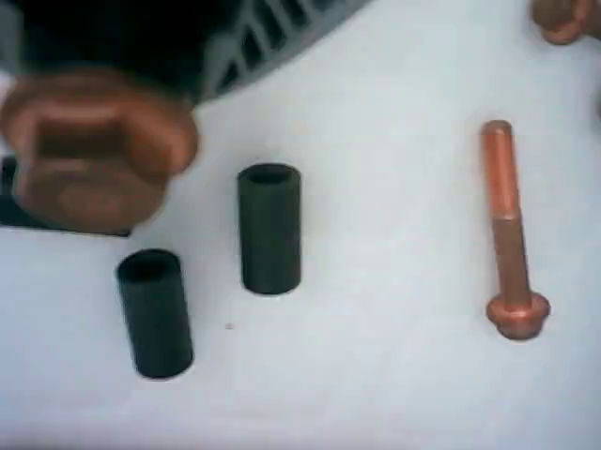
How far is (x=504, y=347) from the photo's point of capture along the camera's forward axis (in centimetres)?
20.5

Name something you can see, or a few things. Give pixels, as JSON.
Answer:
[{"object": "black sleeves", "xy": [270, 228]}]
